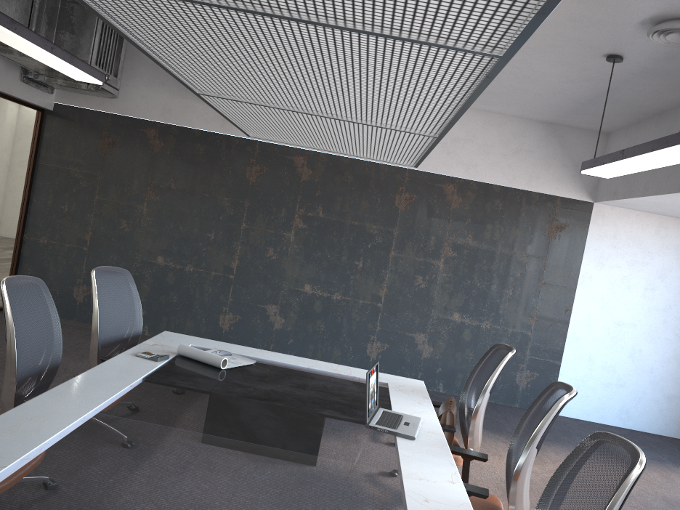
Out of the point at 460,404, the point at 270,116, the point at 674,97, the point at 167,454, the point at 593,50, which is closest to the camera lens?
the point at 167,454

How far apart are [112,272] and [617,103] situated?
4.76 m

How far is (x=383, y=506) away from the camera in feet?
7.82

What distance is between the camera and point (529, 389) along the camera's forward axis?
7627 mm

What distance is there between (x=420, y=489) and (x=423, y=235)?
204 inches

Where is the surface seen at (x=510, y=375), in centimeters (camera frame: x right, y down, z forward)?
(202, 142, 763)

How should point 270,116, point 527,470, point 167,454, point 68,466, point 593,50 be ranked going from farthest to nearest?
1. point 593,50
2. point 270,116
3. point 527,470
4. point 167,454
5. point 68,466

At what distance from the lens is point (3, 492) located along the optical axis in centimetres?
198

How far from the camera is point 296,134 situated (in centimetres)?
458

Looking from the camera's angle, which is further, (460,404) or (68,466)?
(460,404)

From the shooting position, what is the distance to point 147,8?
2.09m

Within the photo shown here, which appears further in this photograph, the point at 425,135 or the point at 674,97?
the point at 674,97

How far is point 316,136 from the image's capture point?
14.8 feet

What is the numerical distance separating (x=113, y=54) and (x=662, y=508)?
20.4ft

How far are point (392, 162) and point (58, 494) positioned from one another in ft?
11.9

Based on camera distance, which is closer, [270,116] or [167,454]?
[167,454]

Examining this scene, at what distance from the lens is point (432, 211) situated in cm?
758

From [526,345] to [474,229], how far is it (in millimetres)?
1501

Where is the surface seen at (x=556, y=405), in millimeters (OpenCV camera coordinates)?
(1007, 699, 2999)

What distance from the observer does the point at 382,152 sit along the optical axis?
4724 millimetres

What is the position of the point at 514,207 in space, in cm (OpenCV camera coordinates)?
(205, -56, 755)

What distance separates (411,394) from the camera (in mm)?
4160

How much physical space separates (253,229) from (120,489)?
18.5ft
